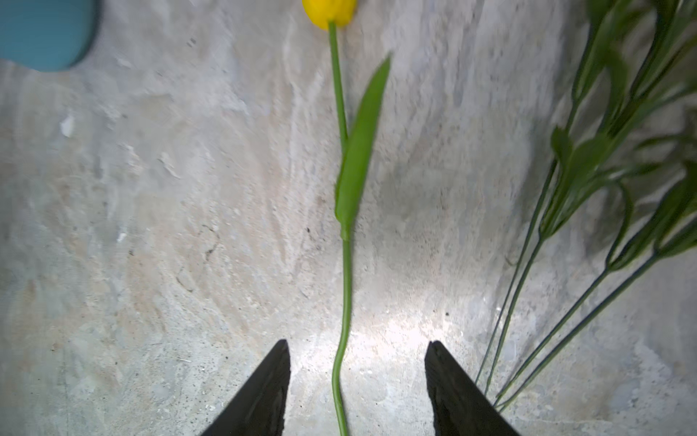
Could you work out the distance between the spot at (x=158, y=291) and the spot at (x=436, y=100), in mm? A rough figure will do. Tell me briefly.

About 268 mm apart.

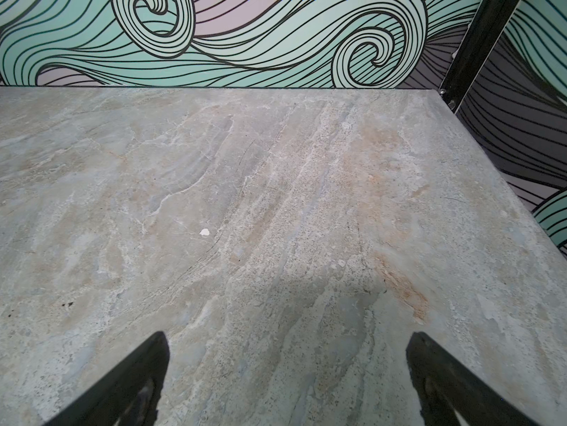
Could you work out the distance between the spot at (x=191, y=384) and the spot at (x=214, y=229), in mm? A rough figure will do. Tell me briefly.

About 112 mm apart.

